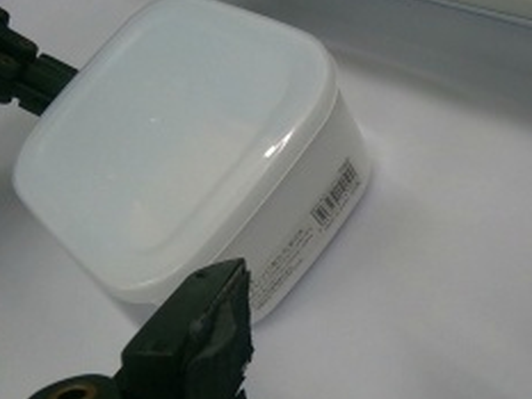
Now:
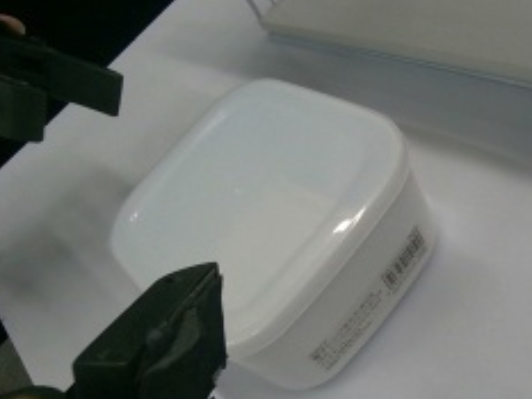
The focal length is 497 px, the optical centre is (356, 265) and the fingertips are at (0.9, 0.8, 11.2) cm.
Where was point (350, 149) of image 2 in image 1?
[274, 72]
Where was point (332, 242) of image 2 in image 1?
[254, 174]
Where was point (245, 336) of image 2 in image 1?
[166, 273]
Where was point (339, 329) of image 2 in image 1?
[267, 267]
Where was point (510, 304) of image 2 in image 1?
[446, 241]
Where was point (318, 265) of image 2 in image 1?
[240, 198]
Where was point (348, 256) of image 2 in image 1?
[272, 188]
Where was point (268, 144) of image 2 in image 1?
[186, 67]
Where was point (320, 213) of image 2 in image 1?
[242, 142]
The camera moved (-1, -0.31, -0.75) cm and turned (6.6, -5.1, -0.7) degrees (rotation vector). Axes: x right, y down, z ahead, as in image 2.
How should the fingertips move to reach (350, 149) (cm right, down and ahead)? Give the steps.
Same point in image 1: (274, 72)
Lens distortion: small
With the camera's turn undone = (274, 72) rotated by (-6.6, 5.1, 0.7) degrees = (323, 136)
Parallax in x = 323 − 350 = -27 px
Pixels from centre = 323 − 356 = -33 px
Depth = (focal length × move right − pixels from centre × move ahead) ÷ parallax = (497 × (-1) − (-33) × (-0.75)) ÷ (-27) = (-497 − 24.75) ÷ (-27) = -521.75 ÷ (-27) = 19.3 cm
Right of the camera = (x − centre x) × depth ÷ focal length = (350 − 356) × 19.3 ÷ 497 = -0.2 cm
Down from the camera = (y − centre y) × depth ÷ focal length = (149 − 265) × 19.3 ÷ 497 = -4.5 cm
From the fingertips = (right, down, depth) − fingertips = (-0.2, -4.5, 19.3) − (0.9, 0.8, 11.2) = (-1.1, -5.3, 8.1) cm
Between the fingers? no
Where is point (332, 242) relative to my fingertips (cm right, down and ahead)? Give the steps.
Same point in image 1: (254, 174)
Lens distortion: small
With the camera's turn undone = (254, 174) rotated by (-6.6, 5.1, 0.7) degrees = (301, 232)
Parallax in x = 301 − 332 = -31 px
Pixels from centre = 301 − 356 = -55 px
Depth = (focal length × move right − pixels from centre × move ahead) ÷ parallax = (497 × (-1) − (-55) × (-0.75)) ÷ (-31) = (-497 − 41.25) ÷ (-31) = -538.25 ÷ (-31) = 17.4 cm
Right of the camera = (x − centre x) × depth ÷ focal length = (332 − 356) × 17.4 ÷ 497 = -0.8 cm
Down from the camera = (y − centre y) × depth ÷ focal length = (242 − 265) × 17.4 ÷ 497 = -0.8 cm
From the fingertips = (right, down, depth) − fingertips = (-0.8, -0.8, 17.4) − (0.9, 0.8, 11.2) = (-1.7, -1.6, 6.2) cm
Between the fingers? no
